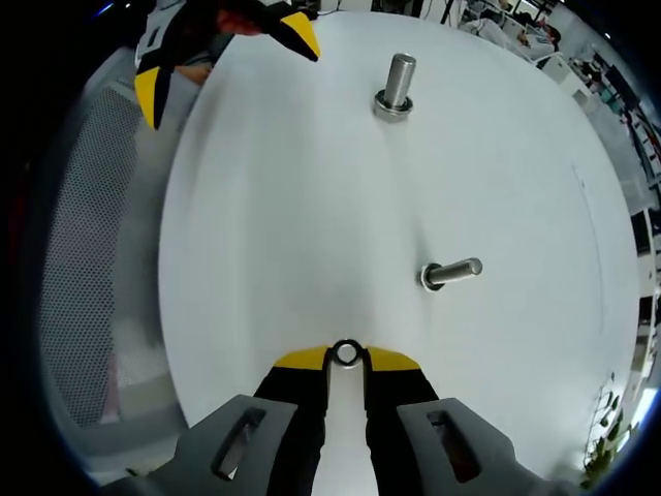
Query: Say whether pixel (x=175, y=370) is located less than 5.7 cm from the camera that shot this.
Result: no
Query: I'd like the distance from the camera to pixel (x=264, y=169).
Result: 16.4 cm
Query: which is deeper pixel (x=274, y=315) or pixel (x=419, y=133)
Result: pixel (x=419, y=133)
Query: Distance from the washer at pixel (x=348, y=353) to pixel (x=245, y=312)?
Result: 7.7 cm
